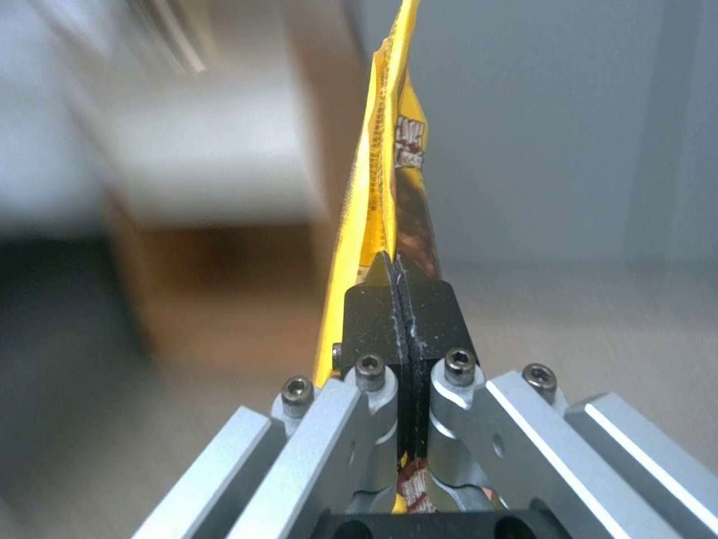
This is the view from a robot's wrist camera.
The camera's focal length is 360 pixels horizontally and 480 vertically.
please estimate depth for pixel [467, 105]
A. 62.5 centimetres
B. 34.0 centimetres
A.
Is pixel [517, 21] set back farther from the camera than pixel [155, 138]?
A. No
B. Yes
B.
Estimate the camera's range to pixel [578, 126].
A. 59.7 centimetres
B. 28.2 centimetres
A.
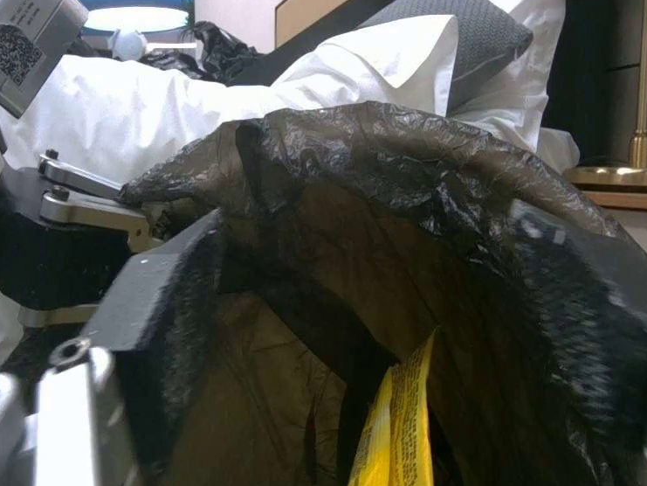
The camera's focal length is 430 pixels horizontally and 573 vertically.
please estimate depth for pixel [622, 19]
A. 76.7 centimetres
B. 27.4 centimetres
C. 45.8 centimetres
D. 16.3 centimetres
A.
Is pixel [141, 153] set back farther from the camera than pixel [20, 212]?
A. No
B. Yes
B.
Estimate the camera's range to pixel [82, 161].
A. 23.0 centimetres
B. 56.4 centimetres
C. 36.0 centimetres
C.
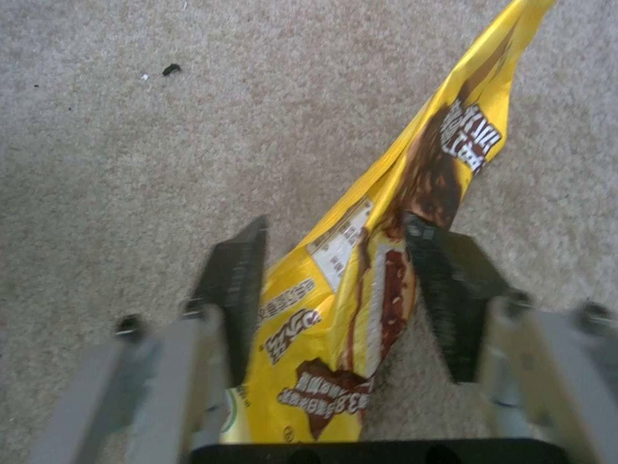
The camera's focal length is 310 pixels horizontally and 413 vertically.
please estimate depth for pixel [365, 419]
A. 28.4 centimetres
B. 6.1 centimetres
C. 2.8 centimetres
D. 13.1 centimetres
D.
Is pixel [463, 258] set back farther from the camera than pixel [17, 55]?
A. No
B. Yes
A.
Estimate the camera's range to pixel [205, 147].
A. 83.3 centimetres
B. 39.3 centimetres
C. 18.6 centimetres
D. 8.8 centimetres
C.
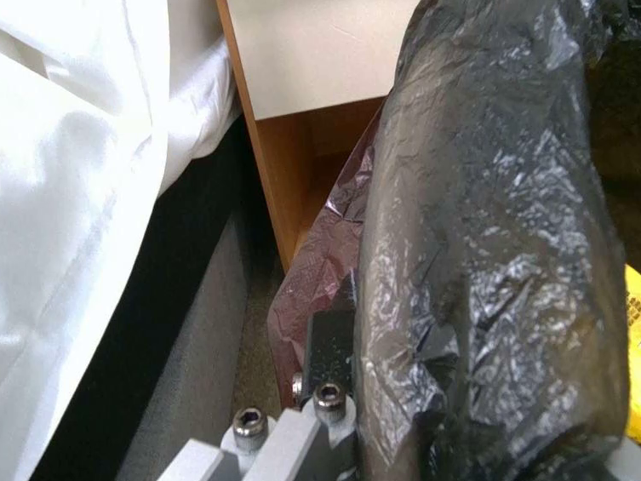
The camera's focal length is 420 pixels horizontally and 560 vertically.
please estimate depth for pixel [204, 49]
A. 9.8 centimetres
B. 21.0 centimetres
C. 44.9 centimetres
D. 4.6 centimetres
C.
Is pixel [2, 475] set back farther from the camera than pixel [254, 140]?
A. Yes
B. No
B.
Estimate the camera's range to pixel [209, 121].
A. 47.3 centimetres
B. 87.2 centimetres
A.
